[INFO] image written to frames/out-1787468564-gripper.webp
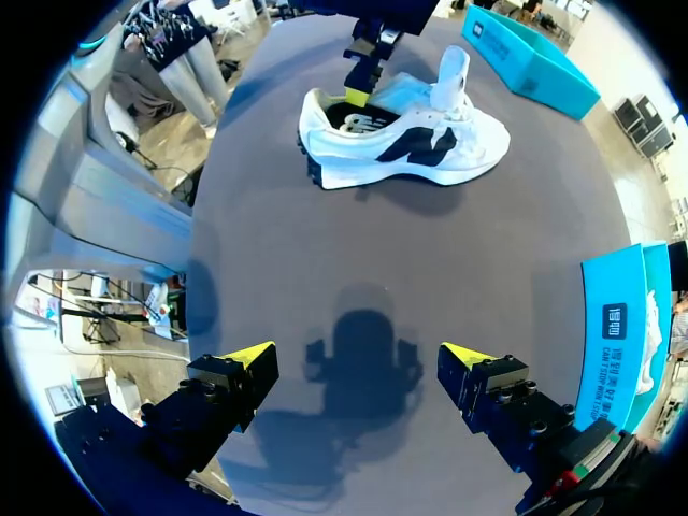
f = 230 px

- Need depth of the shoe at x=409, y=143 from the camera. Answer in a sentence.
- I'd estimate 8.4 in.
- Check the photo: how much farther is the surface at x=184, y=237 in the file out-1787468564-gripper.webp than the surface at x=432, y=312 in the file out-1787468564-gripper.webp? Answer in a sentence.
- It's 12.0 in deeper.
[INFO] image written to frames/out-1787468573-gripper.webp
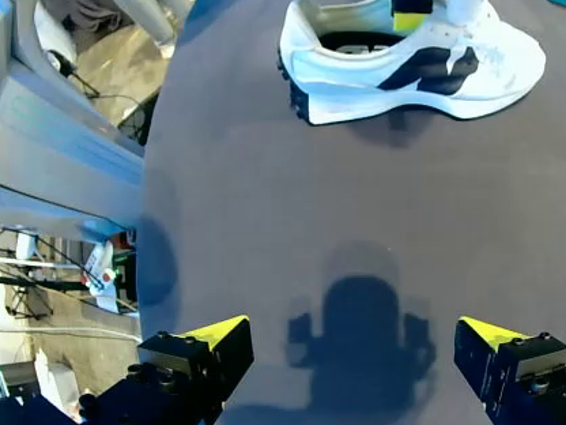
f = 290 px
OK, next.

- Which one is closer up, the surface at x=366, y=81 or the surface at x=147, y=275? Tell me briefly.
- The surface at x=366, y=81.
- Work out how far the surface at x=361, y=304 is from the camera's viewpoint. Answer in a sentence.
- It's 9.4 in away.
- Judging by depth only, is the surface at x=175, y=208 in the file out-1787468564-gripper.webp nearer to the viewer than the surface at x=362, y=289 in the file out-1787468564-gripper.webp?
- no
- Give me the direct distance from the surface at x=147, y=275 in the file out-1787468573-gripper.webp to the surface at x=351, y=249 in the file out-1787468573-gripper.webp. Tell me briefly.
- Roughly 9.4 in.
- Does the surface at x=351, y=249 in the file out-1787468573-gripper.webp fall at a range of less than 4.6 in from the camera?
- no
